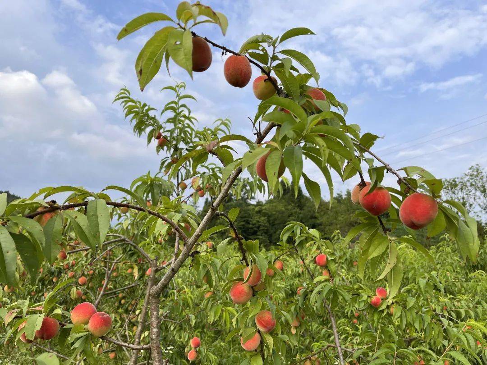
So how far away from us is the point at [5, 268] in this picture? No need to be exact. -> ~677 mm.
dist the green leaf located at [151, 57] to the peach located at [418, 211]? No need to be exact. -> ~518 mm.
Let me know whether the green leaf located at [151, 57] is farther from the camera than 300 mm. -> Yes.
